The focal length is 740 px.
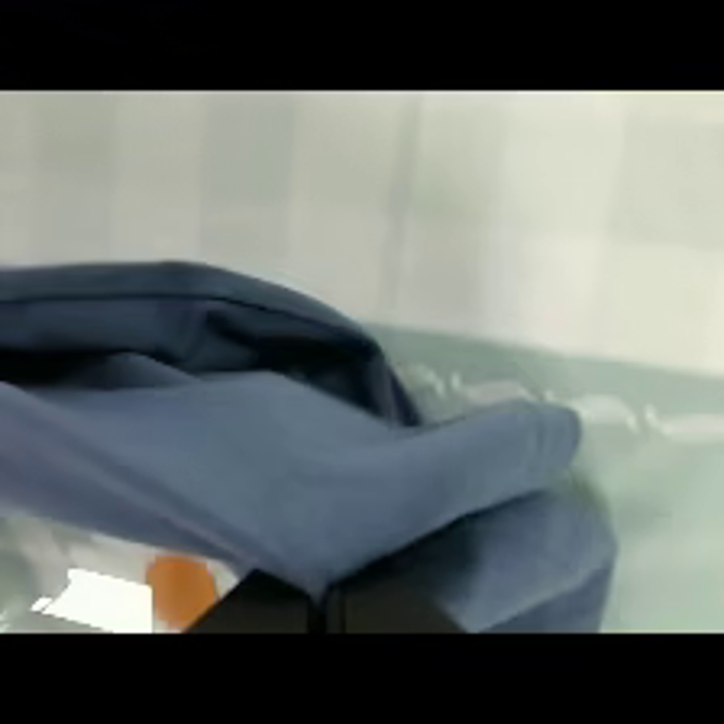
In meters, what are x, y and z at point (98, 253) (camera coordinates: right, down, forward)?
(-0.098, -0.068, 0.338)

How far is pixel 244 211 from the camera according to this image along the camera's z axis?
1.035 ft

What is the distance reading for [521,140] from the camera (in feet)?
0.92

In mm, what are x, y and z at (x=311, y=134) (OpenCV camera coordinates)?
(-1, -109, 302)

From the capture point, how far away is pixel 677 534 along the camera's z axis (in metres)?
0.30

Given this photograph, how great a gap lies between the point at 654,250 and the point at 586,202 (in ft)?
0.10

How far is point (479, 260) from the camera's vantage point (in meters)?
0.29

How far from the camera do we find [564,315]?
287mm

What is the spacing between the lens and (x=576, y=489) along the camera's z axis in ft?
0.99

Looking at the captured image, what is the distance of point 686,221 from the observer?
0.888 feet

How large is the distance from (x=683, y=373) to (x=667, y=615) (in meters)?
0.10

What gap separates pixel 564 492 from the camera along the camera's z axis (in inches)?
11.71

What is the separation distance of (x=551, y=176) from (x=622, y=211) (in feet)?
0.10

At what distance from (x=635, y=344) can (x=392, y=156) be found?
0.390ft

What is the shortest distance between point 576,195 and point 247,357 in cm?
14.2

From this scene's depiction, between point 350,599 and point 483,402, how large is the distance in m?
0.17

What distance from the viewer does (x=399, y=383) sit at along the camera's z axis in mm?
312

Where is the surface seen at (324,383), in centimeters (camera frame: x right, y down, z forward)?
(0.4, -0.8, 31.6)
